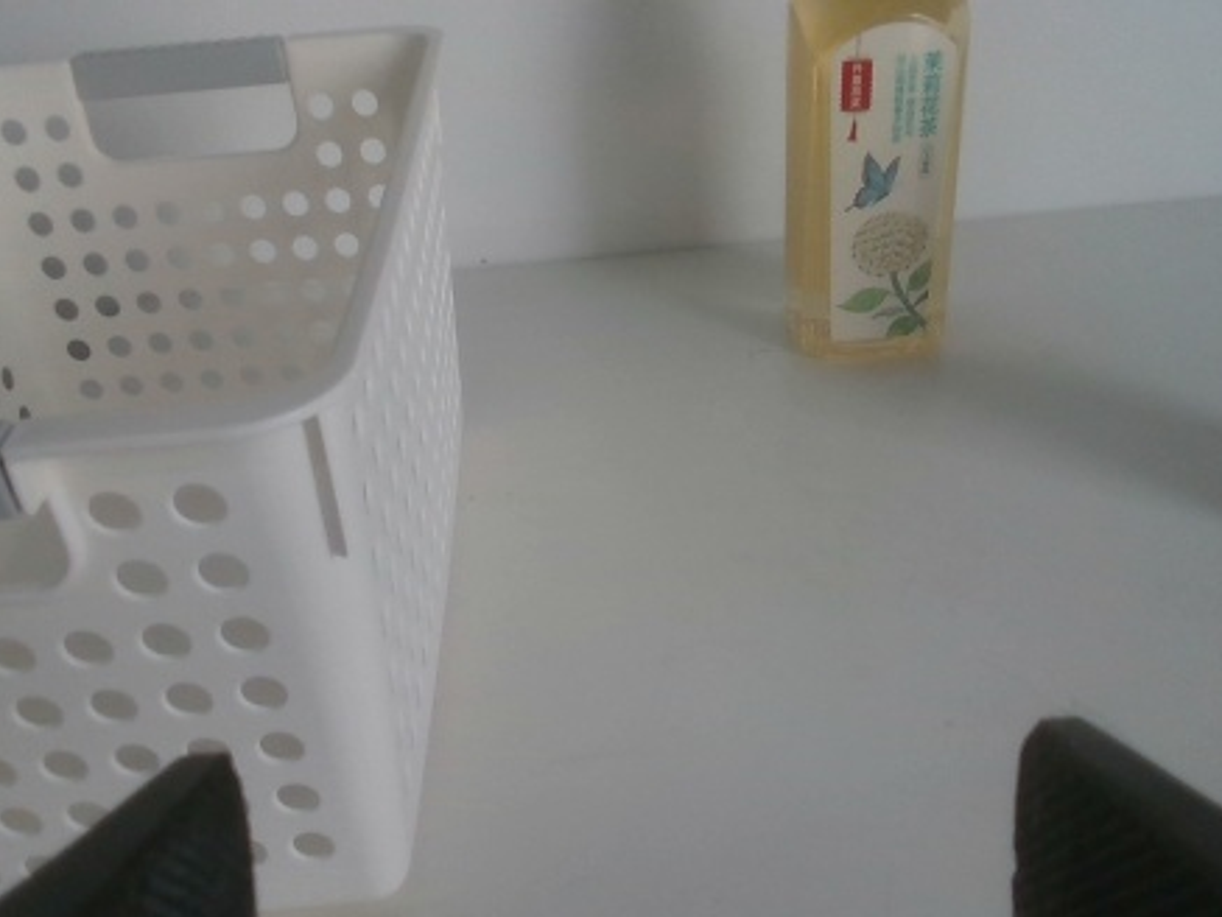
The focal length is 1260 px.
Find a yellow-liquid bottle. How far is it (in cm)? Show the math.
Position in the image: (879, 51)
Opposite edges: (786, 177), (953, 181)
Apparent size = √((953 - 786)² + (181 - 177)²) = 167 px
True size ≈ 6.2 cm
Distance = focal length · true size / apparent size = 1260 · 6.2 / 167 = 46.8 cm
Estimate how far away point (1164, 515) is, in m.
0.39
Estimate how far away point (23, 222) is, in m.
0.46
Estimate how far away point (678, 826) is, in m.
0.29
